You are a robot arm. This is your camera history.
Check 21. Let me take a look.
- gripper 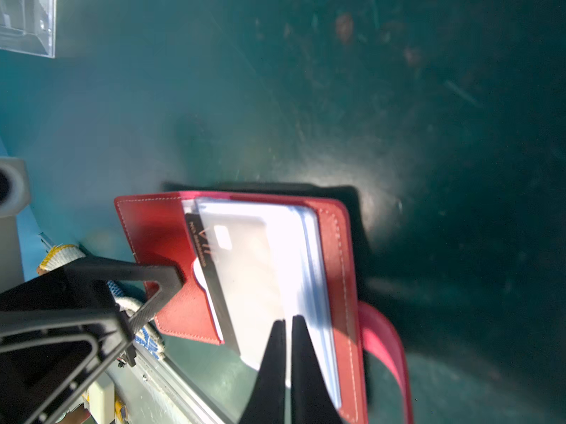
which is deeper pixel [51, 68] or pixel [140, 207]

pixel [51, 68]

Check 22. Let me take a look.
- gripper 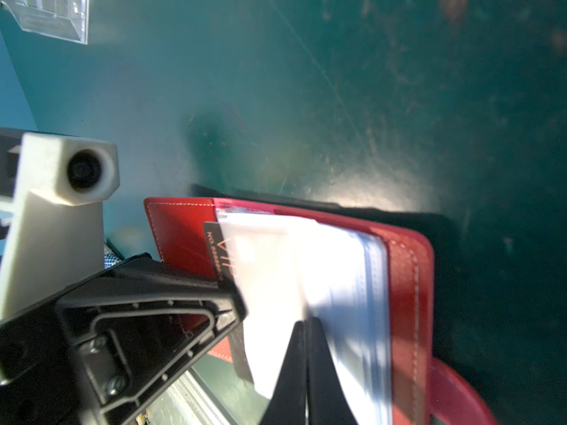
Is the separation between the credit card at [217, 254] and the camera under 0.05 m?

No

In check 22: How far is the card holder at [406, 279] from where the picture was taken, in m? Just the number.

0.065

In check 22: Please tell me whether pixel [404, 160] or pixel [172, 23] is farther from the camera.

pixel [172, 23]

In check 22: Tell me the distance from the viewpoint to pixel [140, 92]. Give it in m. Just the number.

0.146

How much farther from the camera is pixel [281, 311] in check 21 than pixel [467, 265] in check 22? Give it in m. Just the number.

0.052

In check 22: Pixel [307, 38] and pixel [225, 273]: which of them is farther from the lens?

pixel [225, 273]

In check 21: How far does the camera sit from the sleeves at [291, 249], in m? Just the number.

0.093

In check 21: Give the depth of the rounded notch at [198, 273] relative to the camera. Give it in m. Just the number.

0.138

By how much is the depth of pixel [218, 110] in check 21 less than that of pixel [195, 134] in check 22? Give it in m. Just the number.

0.020

